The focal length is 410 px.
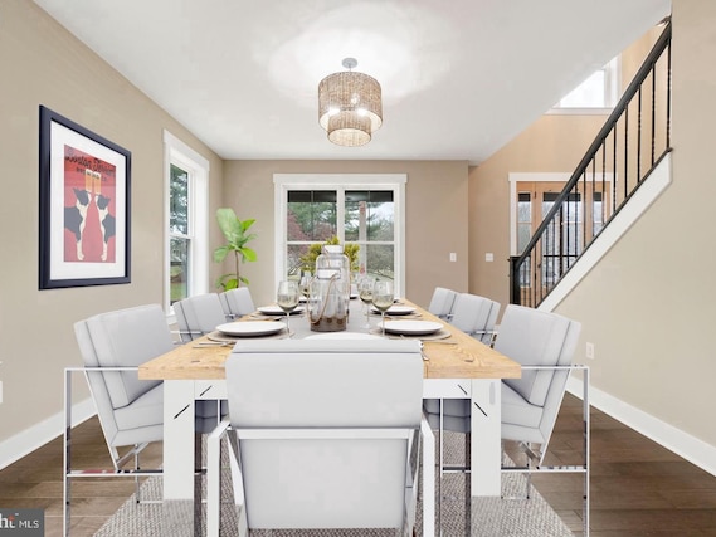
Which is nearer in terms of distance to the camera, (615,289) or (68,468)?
(68,468)

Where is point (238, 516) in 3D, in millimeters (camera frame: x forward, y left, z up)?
(945, 273, -566)

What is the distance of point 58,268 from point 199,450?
1.94m

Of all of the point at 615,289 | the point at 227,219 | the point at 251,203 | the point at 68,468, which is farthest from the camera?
the point at 251,203

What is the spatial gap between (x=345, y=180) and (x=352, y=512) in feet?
17.2

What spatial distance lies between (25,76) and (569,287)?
13.2ft

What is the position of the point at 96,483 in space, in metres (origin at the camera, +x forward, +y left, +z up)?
(1.98, 1.25, -1.03)

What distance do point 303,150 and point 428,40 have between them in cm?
291

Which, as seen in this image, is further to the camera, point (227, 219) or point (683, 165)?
point (227, 219)

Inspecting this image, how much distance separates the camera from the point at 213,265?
5.58 m

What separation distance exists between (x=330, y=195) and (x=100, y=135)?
3.35 meters

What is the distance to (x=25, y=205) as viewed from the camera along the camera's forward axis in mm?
2378

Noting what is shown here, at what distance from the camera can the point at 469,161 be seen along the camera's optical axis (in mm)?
5933

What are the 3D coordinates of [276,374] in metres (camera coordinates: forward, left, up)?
(0.88, 0.17, -0.22)

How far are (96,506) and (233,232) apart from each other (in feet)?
11.8

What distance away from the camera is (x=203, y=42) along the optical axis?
9.15 feet

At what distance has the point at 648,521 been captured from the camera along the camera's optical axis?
168cm

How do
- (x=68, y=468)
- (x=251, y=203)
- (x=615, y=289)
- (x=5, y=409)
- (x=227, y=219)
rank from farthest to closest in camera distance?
(x=251, y=203) → (x=227, y=219) → (x=615, y=289) → (x=5, y=409) → (x=68, y=468)

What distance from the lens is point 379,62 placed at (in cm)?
301

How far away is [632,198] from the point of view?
2.78 metres

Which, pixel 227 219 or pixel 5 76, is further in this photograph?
pixel 227 219

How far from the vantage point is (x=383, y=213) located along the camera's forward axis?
20.0ft

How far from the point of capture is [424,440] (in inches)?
35.7
